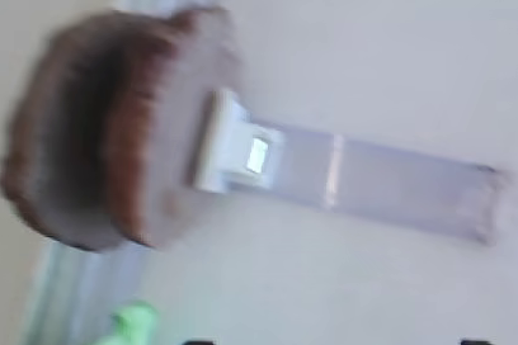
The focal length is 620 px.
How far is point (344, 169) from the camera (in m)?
0.27
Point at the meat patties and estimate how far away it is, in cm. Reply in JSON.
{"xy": [107, 147], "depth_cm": 19.0}
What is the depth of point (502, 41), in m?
0.27
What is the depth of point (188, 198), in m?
0.23
